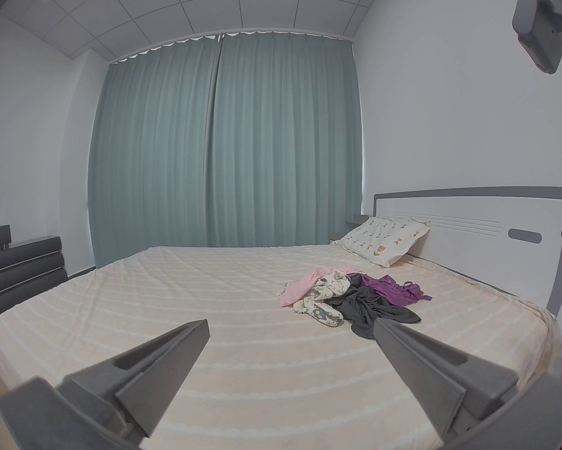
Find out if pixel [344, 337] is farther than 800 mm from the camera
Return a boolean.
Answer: False
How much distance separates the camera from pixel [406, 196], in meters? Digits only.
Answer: 1.12
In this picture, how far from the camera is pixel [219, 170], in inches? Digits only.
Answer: 69
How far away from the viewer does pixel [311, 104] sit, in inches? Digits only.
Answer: 68
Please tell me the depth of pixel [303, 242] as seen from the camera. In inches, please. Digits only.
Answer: 74
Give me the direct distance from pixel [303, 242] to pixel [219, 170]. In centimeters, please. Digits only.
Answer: 112
